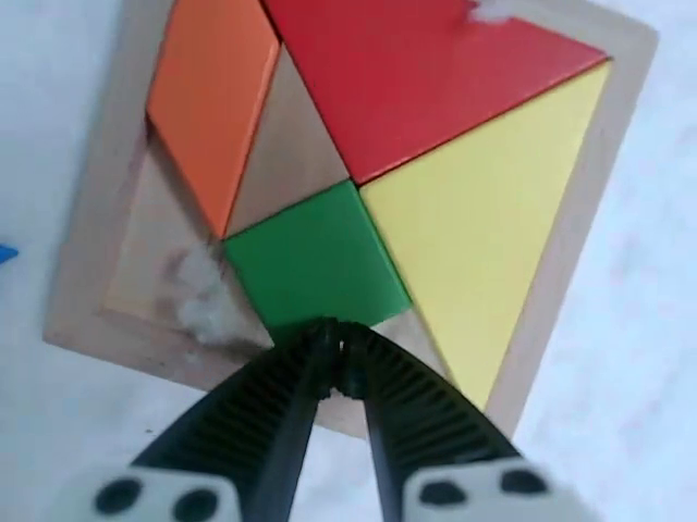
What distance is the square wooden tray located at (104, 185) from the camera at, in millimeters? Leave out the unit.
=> 113
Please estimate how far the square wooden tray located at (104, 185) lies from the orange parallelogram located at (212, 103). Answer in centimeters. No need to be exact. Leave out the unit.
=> 3
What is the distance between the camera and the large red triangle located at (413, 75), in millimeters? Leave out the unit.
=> 112
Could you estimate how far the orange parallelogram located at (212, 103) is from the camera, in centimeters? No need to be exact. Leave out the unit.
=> 11
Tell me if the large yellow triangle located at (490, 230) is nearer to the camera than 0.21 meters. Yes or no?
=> yes
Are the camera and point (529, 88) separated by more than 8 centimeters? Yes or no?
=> yes
